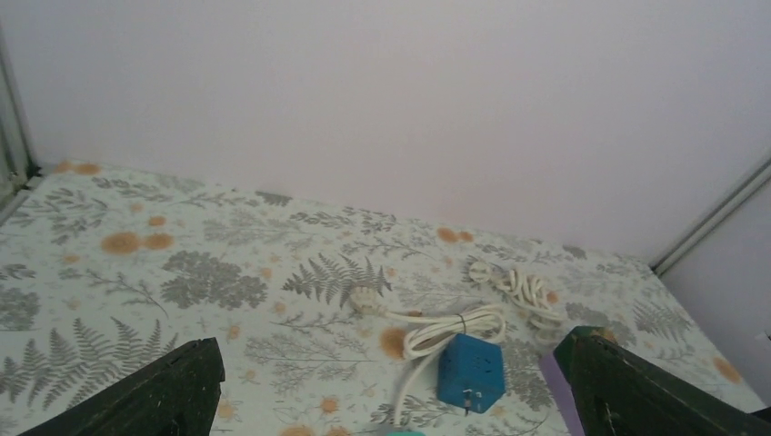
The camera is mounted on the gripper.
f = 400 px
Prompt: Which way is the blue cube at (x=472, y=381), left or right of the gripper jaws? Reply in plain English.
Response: My answer: right.

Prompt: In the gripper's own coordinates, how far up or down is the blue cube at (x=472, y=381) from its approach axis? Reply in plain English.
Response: I'd say 27.1cm down.

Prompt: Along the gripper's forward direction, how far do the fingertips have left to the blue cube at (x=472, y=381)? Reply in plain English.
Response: About 24.0cm, forward only.

